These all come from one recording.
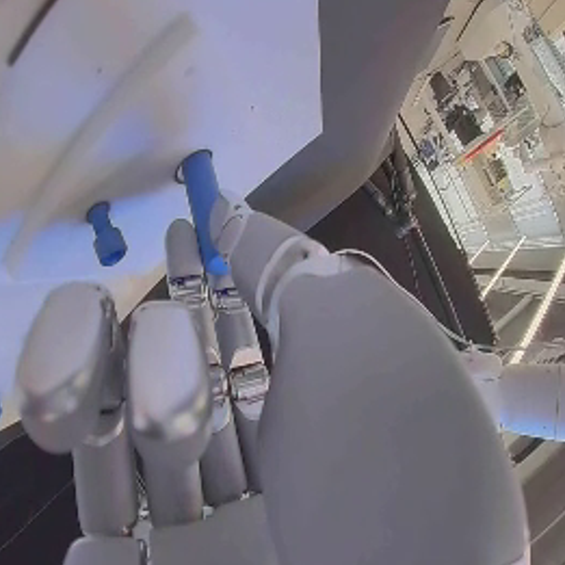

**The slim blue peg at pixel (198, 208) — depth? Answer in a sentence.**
The camera's distance to the slim blue peg at pixel (198, 208) comes out to 13.1 cm.

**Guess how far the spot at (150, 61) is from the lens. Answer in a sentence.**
The range from the camera to the spot at (150, 61) is 8.3 cm.

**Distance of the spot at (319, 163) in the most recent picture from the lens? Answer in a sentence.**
Seen from the camera, the spot at (319, 163) in the most recent picture lies at a depth of 31.1 cm.

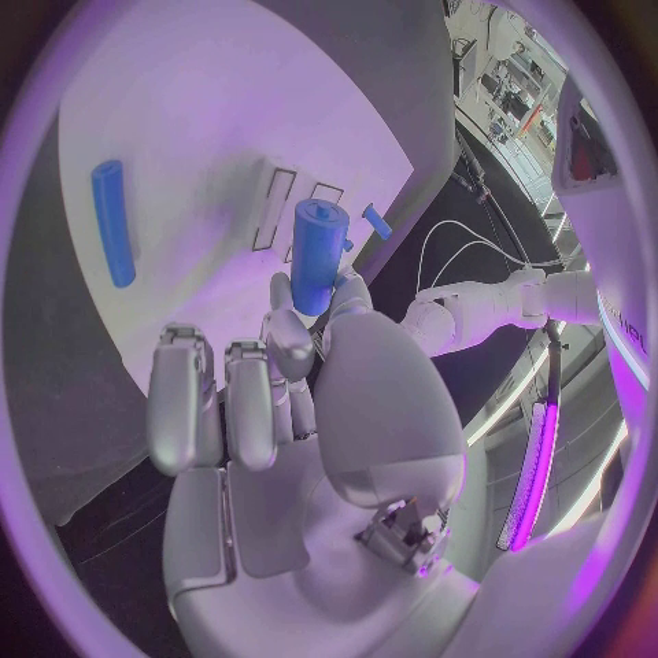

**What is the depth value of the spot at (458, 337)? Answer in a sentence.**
Seen from the camera, the spot at (458, 337) lies at a depth of 30.2 cm.

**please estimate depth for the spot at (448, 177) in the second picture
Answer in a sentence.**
The camera is separated from the spot at (448, 177) in the second picture by 51.4 cm.

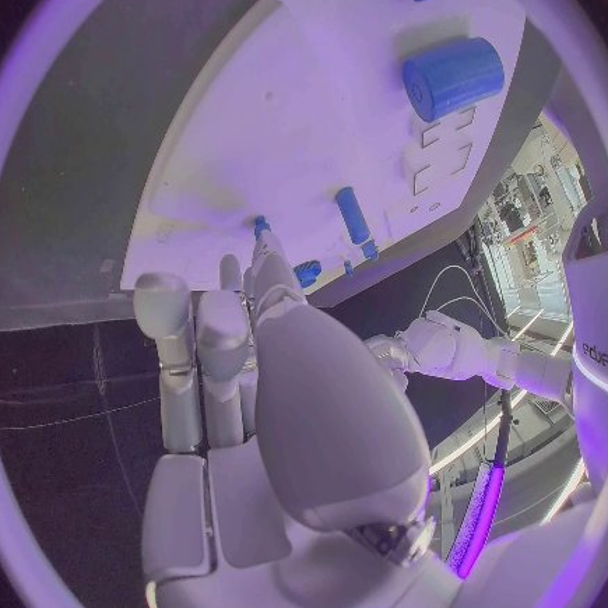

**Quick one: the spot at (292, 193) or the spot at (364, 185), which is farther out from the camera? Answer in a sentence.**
Between the spot at (364, 185) and the spot at (292, 193), the object deeper in the scene is the spot at (364, 185).

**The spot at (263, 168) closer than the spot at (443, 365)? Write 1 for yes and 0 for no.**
1

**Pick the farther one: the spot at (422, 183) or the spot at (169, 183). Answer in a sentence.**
In this photo, of the spot at (422, 183) and the spot at (169, 183), the more distant one is the spot at (422, 183).

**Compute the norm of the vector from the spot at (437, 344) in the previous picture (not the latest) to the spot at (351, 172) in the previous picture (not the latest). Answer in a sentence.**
The Euclidean distance from the spot at (437, 344) in the previous picture (not the latest) to the spot at (351, 172) in the previous picture (not the latest) measures 27.2 cm.

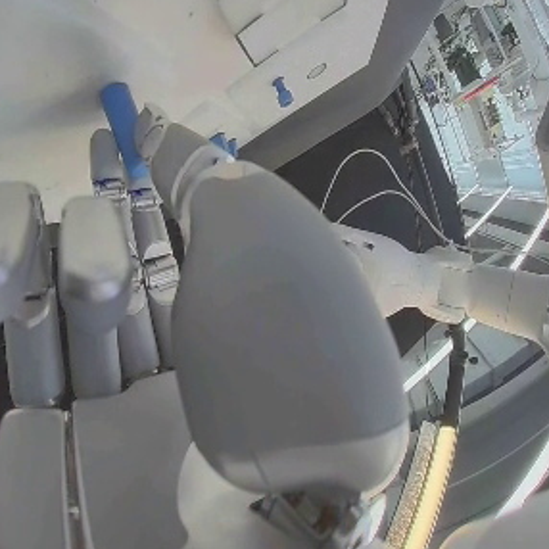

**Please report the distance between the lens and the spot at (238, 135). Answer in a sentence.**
From the lens, the spot at (238, 135) is about 28.4 cm away.

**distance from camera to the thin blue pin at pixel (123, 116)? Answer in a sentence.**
The camera's distance to the thin blue pin at pixel (123, 116) comes out to 9.8 cm.

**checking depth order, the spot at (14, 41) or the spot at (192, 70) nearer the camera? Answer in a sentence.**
Of the spot at (14, 41) and the spot at (192, 70), nearest the camera position is the spot at (14, 41).

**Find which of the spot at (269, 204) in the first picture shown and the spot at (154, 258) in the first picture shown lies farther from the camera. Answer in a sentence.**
Between the spot at (269, 204) in the first picture shown and the spot at (154, 258) in the first picture shown, the object deeper in the scene is the spot at (269, 204) in the first picture shown.

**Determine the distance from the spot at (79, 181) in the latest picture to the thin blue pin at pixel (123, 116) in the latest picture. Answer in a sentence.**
The distance separating the spot at (79, 181) in the latest picture and the thin blue pin at pixel (123, 116) in the latest picture is roughly 11.6 cm.

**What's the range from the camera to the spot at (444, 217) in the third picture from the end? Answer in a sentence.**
The camera's distance to the spot at (444, 217) in the third picture from the end comes out to 57.3 cm.

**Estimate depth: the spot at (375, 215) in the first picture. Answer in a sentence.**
The distance from the camera to the spot at (375, 215) in the first picture is 66.6 cm.

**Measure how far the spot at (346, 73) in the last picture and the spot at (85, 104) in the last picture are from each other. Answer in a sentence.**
Going straight from the spot at (346, 73) in the last picture to the spot at (85, 104) in the last picture covers 30.6 cm.

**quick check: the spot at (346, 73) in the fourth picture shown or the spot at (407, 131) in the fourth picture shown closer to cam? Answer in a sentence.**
Between the spot at (346, 73) in the fourth picture shown and the spot at (407, 131) in the fourth picture shown, the one more in the foreground is the spot at (346, 73) in the fourth picture shown.

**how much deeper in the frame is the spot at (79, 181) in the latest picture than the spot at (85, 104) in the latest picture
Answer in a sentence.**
The spot at (79, 181) in the latest picture is farther from the camera than the spot at (85, 104) in the latest picture by 6.7 cm.

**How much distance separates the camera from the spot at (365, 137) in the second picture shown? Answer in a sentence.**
The depth of the spot at (365, 137) in the second picture shown is 13.7 cm.

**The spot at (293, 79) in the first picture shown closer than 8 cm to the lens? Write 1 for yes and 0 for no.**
0

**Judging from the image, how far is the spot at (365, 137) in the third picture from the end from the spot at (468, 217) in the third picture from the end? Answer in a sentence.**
Taking depth into account, the spot at (365, 137) in the third picture from the end and the spot at (468, 217) in the third picture from the end are 65.3 cm apart.

